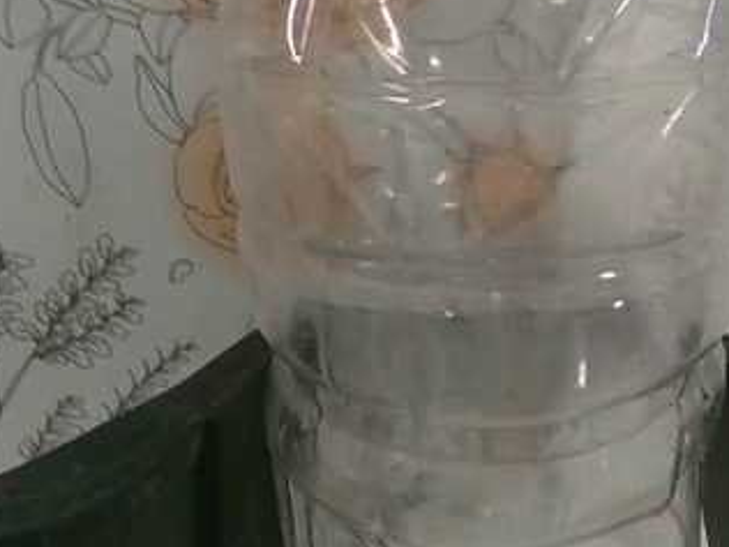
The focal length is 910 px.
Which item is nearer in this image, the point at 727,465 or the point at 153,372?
the point at 727,465

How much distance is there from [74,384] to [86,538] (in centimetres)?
8.7

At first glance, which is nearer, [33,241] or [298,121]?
[298,121]

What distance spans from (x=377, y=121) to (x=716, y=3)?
0.053 metres

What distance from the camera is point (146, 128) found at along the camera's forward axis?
141 millimetres

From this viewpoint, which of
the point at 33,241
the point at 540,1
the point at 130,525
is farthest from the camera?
the point at 33,241

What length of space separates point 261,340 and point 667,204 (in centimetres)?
6.3

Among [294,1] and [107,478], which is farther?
[294,1]

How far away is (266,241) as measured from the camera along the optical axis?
13.3cm

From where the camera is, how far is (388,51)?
0.115m

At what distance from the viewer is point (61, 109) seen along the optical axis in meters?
0.140

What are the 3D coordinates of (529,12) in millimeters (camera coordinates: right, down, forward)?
(21, -33, 112)

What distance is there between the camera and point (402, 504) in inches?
4.89

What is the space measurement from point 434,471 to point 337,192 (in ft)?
0.129

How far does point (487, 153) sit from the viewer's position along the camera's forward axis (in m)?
0.116

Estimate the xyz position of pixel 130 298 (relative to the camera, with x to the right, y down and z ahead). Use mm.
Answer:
(-37, 4, 154)

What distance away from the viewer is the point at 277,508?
0.429 feet

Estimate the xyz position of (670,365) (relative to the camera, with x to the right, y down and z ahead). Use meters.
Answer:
(0.044, 0.013, 0.126)

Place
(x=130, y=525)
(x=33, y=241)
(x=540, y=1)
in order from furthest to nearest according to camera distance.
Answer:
(x=33, y=241) → (x=540, y=1) → (x=130, y=525)

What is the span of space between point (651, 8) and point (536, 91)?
2.1 cm

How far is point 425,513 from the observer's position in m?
0.124

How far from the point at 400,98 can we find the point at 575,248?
31 millimetres

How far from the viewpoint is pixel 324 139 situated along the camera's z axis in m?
0.120
